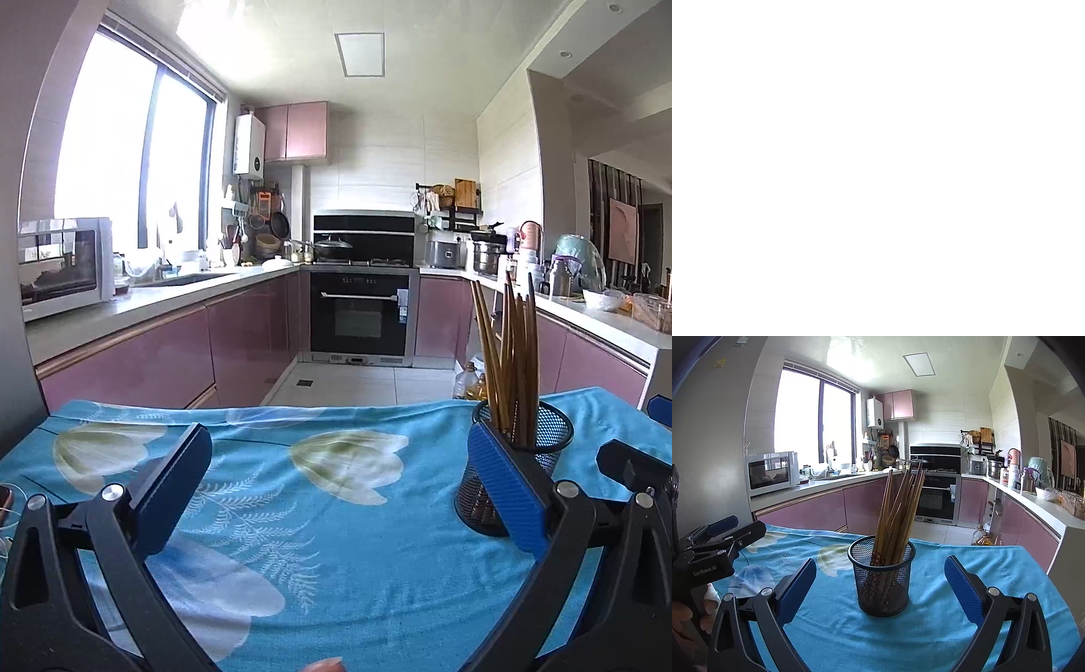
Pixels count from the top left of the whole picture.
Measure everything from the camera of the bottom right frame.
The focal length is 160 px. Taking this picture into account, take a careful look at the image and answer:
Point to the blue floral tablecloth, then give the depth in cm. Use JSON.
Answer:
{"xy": [934, 594], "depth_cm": 23.2}

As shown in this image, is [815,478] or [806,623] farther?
[815,478]

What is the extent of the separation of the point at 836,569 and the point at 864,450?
7.637ft

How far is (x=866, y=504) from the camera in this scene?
1592 millimetres

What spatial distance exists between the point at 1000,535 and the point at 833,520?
1336 millimetres

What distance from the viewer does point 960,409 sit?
6.725ft

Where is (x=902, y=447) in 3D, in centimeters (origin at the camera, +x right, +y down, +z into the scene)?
(42.3, -124.3, 270.2)

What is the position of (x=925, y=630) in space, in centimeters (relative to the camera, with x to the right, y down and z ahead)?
(6.3, 15.7, 16.8)

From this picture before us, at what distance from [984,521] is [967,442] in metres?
1.388

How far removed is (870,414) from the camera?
2.237 meters

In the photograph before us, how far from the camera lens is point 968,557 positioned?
31.7 centimetres

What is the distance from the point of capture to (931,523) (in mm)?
2395

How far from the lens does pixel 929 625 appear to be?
0.569ft

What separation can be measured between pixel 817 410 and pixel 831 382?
519mm

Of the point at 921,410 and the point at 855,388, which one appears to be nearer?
the point at 855,388

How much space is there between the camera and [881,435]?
8.656ft

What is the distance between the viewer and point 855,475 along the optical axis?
191.3cm

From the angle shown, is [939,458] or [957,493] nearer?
[957,493]
